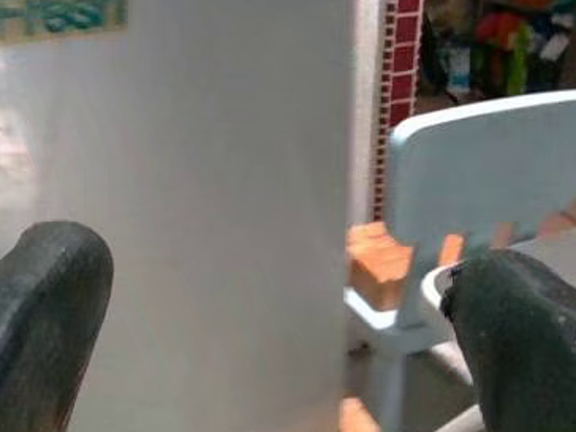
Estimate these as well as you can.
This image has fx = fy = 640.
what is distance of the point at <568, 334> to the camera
8 centimetres
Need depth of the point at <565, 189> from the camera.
91 centimetres
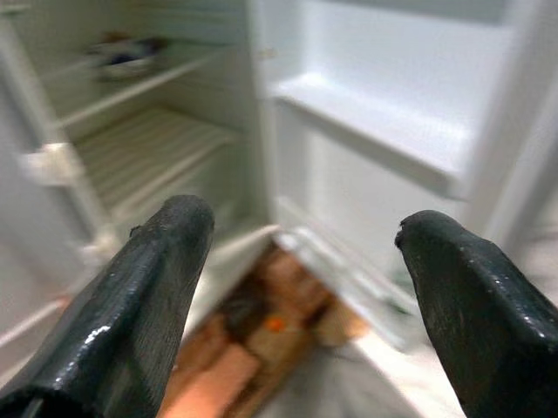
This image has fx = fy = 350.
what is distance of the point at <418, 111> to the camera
46 centimetres
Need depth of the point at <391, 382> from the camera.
85 centimetres
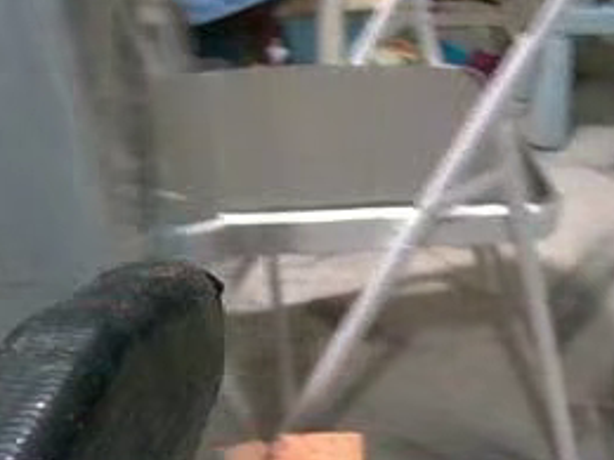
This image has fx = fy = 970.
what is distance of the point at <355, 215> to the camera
89 centimetres
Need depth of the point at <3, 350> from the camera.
8 centimetres
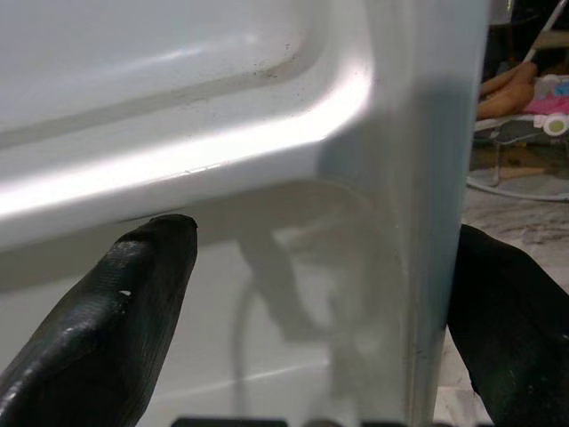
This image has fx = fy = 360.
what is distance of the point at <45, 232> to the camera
9 centimetres
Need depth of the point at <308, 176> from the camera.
8 centimetres
